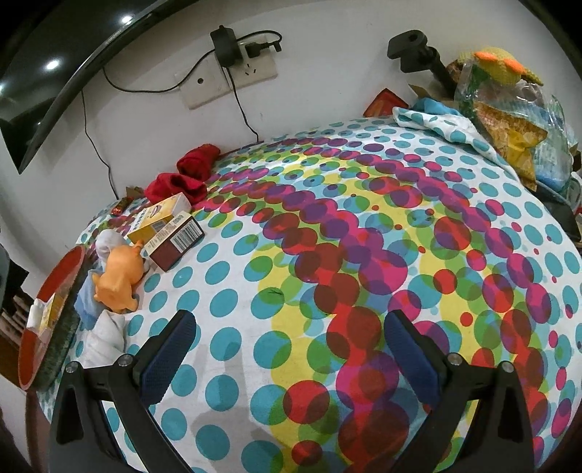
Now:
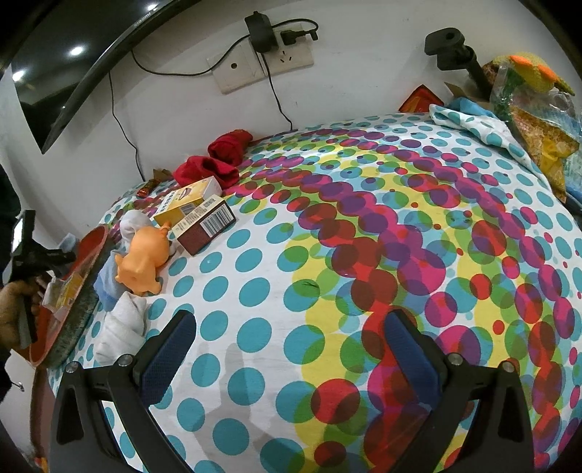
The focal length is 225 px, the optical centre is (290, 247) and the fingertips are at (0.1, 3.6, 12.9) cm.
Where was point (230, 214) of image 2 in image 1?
[199, 229]
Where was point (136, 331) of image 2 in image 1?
[117, 348]
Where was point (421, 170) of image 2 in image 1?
[383, 172]
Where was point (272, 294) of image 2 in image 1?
[240, 304]
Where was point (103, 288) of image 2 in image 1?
[84, 307]
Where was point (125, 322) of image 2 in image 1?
[106, 340]
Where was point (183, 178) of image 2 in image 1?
[153, 196]
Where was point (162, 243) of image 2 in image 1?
[136, 260]
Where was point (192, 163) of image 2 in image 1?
[161, 181]
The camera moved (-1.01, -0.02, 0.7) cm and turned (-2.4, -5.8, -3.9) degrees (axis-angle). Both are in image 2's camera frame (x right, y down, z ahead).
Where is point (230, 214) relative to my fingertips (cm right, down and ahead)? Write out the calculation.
In image 1: (199, 229)
Lens distortion: small
Without the rotation = (199, 229) rotated by (2.4, 5.8, 3.9) degrees = (226, 215)
Disparity in x = 226 - 230 = -4 px, too small to triangulate
Estimated depth ≈ 22.4 cm
Right of the camera ≈ -6.1 cm
Down from the camera ≈ -3.4 cm
From the fingertips = (right, down, depth) - fingertips = (-6.1, -3.4, 22.4) - (0.1, 3.6, 12.9) = (-6.2, -7.0, 9.5) cm
Would the fingertips close on that exact spot? no
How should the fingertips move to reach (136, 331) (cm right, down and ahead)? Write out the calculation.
In image 1: (117, 348)
Lens distortion: too large to triangulate
Estimated depth ≈ 14.9 cm
Right of the camera ≈ -13.2 cm
Down from the camera ≈ 7.2 cm
From the fingertips = (right, down, depth) - fingertips = (-13.2, 7.2, 14.9) - (0.1, 3.6, 12.9) = (-13.3, 3.6, 2.0) cm
Would the fingertips close on that exact spot? no
